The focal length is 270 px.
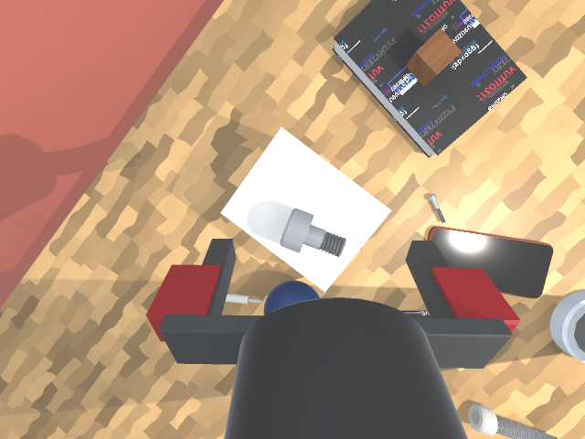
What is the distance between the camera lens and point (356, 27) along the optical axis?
302mm

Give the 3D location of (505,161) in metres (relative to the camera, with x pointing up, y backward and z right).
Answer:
(0.071, -0.328, 0.262)

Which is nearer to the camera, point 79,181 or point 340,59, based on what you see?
point 340,59

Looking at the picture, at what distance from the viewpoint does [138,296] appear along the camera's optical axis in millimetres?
386

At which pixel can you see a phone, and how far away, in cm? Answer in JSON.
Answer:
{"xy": [497, 258], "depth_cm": 33.3}

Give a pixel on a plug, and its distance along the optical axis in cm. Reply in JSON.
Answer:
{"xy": [240, 299], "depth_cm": 36.3}

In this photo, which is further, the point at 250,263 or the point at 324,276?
the point at 250,263

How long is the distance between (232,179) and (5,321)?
0.416 meters

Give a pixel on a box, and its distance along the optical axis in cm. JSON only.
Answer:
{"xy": [309, 191], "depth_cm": 26.2}

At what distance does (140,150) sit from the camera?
0.363 meters

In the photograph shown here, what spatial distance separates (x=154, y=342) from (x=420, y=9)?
0.545 metres

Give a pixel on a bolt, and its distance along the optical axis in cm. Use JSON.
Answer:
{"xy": [310, 235], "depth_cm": 23.8}

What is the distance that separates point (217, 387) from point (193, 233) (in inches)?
8.98

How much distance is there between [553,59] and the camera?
1.025 feet

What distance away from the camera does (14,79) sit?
0.257m

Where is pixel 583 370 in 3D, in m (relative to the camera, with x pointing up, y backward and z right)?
(-0.196, -0.347, 0.378)

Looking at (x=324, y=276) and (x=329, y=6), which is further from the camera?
(x=329, y=6)

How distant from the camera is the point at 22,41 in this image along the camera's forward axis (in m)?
0.242

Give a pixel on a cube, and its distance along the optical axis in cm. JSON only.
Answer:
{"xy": [432, 57], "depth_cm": 27.0}

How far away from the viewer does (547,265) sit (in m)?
0.329

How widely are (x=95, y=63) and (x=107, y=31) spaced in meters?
0.039

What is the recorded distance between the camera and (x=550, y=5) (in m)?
0.307

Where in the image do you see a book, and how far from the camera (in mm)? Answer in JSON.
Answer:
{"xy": [451, 91], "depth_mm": 301}
